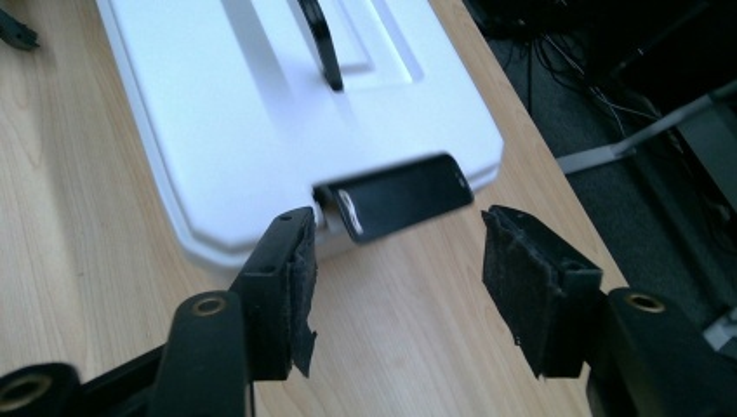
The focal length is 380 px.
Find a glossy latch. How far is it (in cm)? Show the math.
Position in the image: (404, 197)
Endpoints: (384, 167), (404, 227)
Apparent size = √((404 − 384)² + (227 − 167)²) = 63 px
Real size ≈ 2.7 cm
Depth = focal length × real size ÷ apparent size = 380 × 2.7 ÷ 63 = 16.3 cm
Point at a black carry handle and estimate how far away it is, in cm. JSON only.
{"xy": [322, 40], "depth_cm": 16.1}
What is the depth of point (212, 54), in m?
0.171
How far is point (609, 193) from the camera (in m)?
1.393
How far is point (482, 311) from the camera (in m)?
0.340
